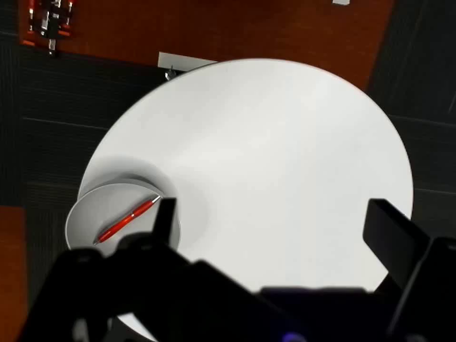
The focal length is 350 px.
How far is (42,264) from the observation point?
143.1cm

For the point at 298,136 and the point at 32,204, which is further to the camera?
the point at 32,204

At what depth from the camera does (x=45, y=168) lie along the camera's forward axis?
128.0 centimetres

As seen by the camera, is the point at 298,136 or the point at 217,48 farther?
the point at 217,48

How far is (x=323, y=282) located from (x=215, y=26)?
887 mm

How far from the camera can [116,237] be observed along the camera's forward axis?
1.903 feet

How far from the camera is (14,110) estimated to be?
3.881 ft

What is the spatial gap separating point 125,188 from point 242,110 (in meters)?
0.223

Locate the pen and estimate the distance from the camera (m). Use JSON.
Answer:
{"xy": [127, 220], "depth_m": 0.551}

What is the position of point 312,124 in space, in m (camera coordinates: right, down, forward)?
(0.135, -0.074, 0.569)

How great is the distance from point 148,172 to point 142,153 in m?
0.035

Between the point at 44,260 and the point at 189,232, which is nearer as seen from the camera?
the point at 189,232

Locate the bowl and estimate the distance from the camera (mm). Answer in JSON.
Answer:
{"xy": [85, 217], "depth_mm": 530}

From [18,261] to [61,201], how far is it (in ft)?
1.140

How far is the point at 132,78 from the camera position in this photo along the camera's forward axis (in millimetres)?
1202

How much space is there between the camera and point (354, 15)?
4.033ft

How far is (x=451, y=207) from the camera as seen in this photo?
62.76 inches

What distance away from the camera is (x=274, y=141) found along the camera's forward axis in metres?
0.572

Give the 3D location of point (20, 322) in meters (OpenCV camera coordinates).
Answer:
(-0.942, 0.689, 1.519)
